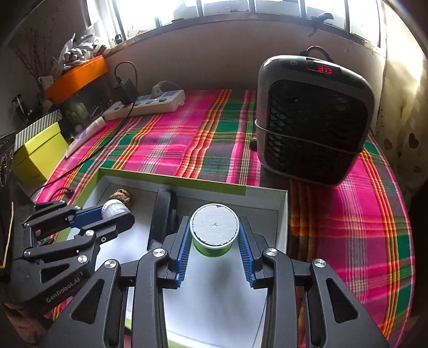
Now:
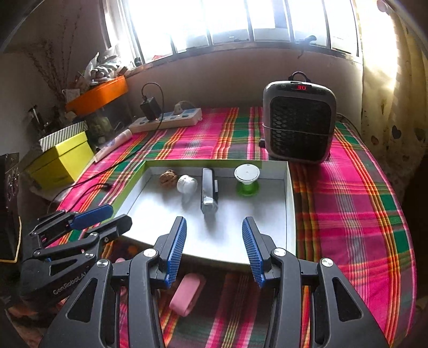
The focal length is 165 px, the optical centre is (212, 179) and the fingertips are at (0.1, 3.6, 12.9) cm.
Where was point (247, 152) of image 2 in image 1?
[231, 158]
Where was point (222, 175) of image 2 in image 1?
[188, 195]
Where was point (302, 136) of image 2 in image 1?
[314, 149]
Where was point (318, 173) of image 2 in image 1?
[328, 202]
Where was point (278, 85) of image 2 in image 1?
[285, 60]
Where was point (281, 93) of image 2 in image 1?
[289, 75]
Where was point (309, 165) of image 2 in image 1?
[317, 187]
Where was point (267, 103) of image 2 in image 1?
[264, 90]
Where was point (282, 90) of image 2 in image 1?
[291, 69]
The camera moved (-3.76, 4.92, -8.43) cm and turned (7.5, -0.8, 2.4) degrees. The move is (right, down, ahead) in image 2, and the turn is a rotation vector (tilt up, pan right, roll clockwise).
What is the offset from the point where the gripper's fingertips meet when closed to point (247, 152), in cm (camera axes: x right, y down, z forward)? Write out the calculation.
Match in image 1: (231, 158)
Lens distortion: small
Without the rotation = (231, 158) rotated by (-7.5, 0.8, -2.4) degrees = (233, 179)
Shift in y = 179 - 152 = 27 px
Pixels from centre = 179 - 179 = 0 px
Depth = (focal length · move down - pixels from centre · move ahead) / shift = (165 · 4.92 - 0 · (-8.43)) / 27 = (811.8 - 0) / 27 = 811.8 / 27 = 30.1 cm
Right of the camera = (x - centre x) · depth / focal length = (247 - 212) · 30.1 / 165 = 6.4 cm
Down from the camera = (y - centre y) · depth / focal length = (152 - 179) · 30.1 / 165 = -4.9 cm
Offset = (right, down, depth) - fingertips = (6.4, -4.9, 30.1) - (0.1, 3.6, 12.9) = (6.3, -8.5, 17.2) cm
Would closing now pinch that exact spot? no
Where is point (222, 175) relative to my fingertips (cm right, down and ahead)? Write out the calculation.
Match in image 1: (188, 195)
Lens distortion: small
Without the rotation = (188, 195) rotated by (-7.5, 0.8, -2.4) degrees = (191, 218)
Shift in y = 218 - 175 = 43 px
Pixels from centre = 218 - 179 = 39 px
Depth = (focal length · move down - pixels from centre · move ahead) / shift = (165 · 4.92 - 39 · (-8.43)) / 43 = (811.8 - (-328.77)) / 43 = 1140.57 / 43 = 26.5 cm
Right of the camera = (x - centre x) · depth / focal length = (222 - 212) · 26.5 / 165 = 1.6 cm
Down from the camera = (y - centre y) · depth / focal length = (175 - 179) · 26.5 / 165 = -0.6 cm
Offset = (right, down, depth) - fingertips = (1.6, -0.6, 26.5) - (0.1, 3.6, 12.9) = (1.5, -4.2, 13.6) cm
Would closing now pinch that exact spot? no
